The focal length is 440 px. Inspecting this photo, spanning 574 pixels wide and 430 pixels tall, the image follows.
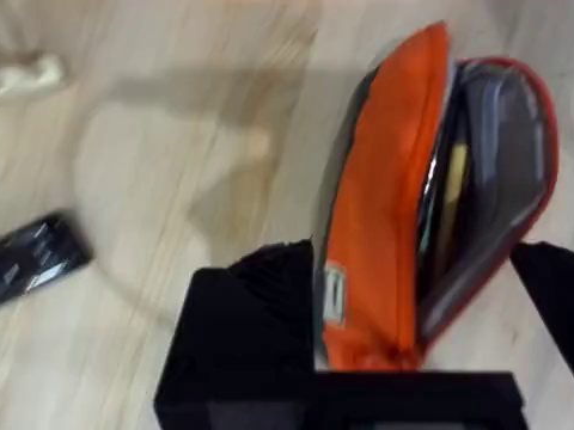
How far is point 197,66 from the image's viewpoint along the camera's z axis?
29.4 centimetres

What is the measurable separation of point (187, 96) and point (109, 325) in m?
0.17

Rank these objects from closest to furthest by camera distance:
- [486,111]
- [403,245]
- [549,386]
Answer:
[403,245] → [486,111] → [549,386]

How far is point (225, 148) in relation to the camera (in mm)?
301

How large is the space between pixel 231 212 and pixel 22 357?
175mm

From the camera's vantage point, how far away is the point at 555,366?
33.1 centimetres

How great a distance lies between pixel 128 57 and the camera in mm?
292

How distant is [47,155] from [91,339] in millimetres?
128

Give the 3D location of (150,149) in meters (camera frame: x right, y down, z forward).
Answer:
(-0.091, -0.044, 0.298)

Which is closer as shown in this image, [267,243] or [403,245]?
[403,245]

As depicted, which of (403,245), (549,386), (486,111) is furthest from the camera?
(549,386)

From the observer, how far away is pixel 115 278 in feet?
1.01

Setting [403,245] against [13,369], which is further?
[13,369]

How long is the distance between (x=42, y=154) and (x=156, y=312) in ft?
0.42

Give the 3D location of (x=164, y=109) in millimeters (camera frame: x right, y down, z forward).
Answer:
(-81, -70, 296)

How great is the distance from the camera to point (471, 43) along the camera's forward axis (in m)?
0.30

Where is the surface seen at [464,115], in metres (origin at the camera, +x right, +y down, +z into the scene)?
(0.114, -0.064, 0.274)

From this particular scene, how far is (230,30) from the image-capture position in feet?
0.96

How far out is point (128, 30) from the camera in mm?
290

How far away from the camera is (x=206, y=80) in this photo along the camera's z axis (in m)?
0.30

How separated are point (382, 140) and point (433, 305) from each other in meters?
0.09

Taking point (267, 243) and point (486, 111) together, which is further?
point (267, 243)

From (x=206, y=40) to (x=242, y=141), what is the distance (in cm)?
7.0
